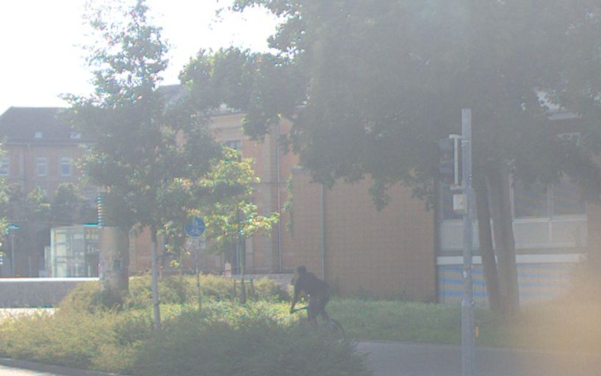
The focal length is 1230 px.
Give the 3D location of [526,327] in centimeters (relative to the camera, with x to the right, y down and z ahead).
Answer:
(467, 274, 2508)

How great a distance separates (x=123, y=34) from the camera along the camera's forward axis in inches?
874

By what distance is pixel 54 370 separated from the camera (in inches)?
935

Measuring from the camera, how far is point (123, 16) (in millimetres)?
22228

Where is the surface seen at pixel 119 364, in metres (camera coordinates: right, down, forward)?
(-3.06, 2.87, 21.25)

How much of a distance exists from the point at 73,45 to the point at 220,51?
27.2ft

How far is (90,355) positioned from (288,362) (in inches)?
255

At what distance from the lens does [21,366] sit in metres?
25.4

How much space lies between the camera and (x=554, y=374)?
17.6 meters

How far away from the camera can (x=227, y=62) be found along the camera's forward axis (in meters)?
28.5

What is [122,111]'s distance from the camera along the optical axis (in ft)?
69.4

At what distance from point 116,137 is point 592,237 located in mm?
20377

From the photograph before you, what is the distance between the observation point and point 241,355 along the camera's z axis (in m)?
18.2

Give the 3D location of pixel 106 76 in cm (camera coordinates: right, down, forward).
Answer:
(-331, -181, 2206)

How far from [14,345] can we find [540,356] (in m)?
11.5

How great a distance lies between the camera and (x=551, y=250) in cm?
3854
